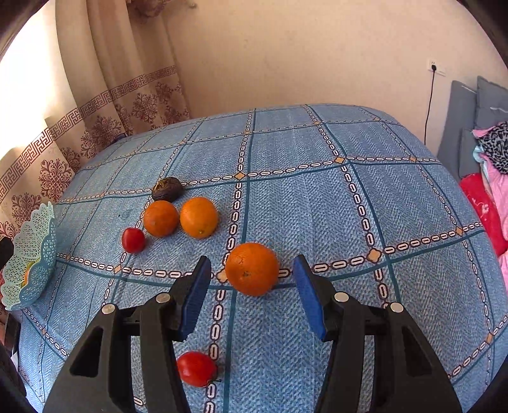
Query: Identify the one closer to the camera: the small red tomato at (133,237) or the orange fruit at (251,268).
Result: the orange fruit
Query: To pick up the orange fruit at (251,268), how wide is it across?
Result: roughly 1.5 inches
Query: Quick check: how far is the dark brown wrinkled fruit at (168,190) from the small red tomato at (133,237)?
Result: roughly 2.9 inches
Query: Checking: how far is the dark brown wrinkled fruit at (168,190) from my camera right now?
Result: roughly 8.8 inches
